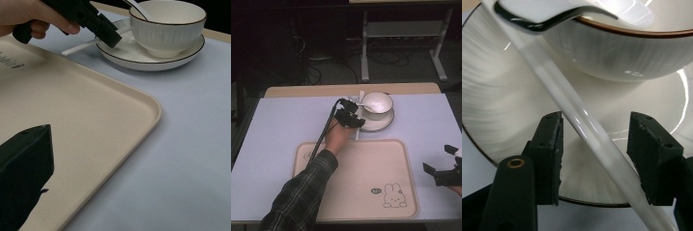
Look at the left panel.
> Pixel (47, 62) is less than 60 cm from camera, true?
Yes
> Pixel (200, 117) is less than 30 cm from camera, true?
Yes
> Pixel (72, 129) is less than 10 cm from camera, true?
No
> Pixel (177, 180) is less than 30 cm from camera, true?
Yes
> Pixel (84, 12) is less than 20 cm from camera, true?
No
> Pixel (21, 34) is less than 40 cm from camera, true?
Yes
